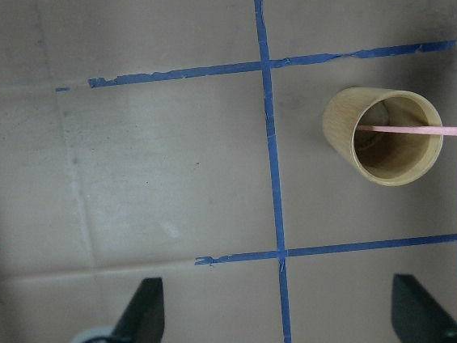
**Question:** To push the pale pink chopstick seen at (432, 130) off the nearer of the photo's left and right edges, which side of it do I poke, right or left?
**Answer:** left

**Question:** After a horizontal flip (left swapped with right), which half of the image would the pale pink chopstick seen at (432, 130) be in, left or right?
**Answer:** left

